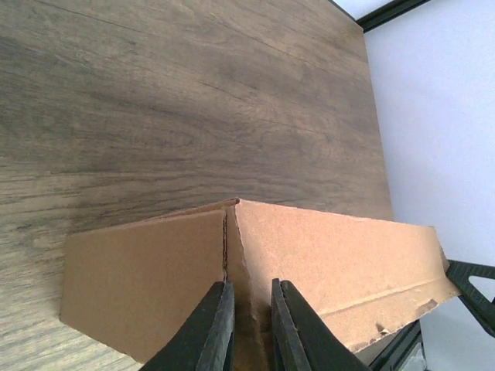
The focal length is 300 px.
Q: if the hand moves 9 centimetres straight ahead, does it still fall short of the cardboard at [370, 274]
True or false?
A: False.
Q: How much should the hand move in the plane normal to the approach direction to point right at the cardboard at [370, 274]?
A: 6.5 centimetres right; 4.1 centimetres down.
